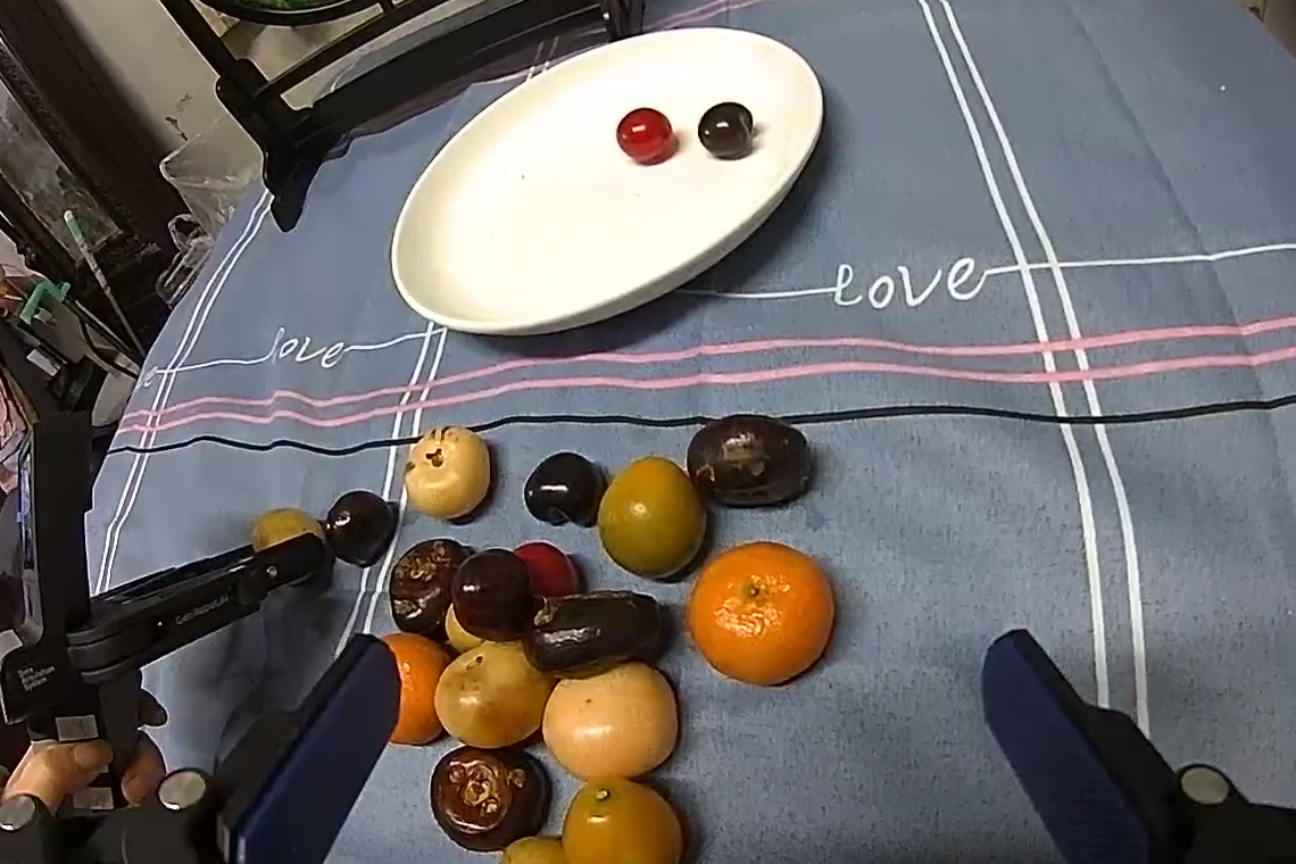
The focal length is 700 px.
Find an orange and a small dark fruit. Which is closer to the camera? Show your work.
Orange: pixel (763, 608), depth ~ 20.5 cm
Small dark fruit: pixel (567, 484), depth ~ 27.0 cm
Depths: 20.5 < 27.0
Closer: orange
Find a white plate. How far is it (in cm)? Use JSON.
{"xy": [530, 223], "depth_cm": 38.6}
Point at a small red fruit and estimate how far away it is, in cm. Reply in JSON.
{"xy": [548, 567], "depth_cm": 25.0}
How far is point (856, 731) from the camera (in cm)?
20.3
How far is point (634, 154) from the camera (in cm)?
36.7
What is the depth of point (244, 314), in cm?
46.8
